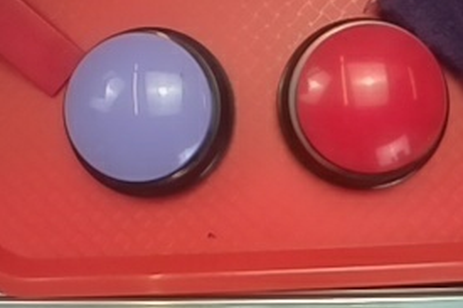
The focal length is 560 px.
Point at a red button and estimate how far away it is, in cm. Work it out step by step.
Location: (366, 98)
Endpoints: (289, 66), (440, 141)
Size in pixels = sqrt((440 - 289)^2 + (141 - 66)^2) = 169 px
Actual size: about 8.3 cm
Depth = focal length * actual size / size in pixels = 560 * 8.3 / 169 = 27.5 cm
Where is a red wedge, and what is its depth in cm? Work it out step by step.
Location: (24, 37)
Endpoints: (3, 58), (40, 14)
Size in pixels = sqrt((40 - 3)^2 + (58 - 14)^2) = 57 px
Actual size: about 3.0 cm
Depth = focal length * actual size / size in pixels = 560 * 3.0 / 57 = 29.5 cm
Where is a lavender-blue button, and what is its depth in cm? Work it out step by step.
Location: (143, 108)
Endpoints: (143, 31), (143, 187)
Size in pixels = 187 - 31 = 156 px
Actual size: about 7.5 cm
Depth = focal length * actual size / size in pixels = 560 * 7.5 / 156 = 26.9 cm
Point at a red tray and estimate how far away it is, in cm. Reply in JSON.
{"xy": [287, 246], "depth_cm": 29.1}
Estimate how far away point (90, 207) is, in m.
0.290
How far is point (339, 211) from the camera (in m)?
0.291
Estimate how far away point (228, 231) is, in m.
0.290
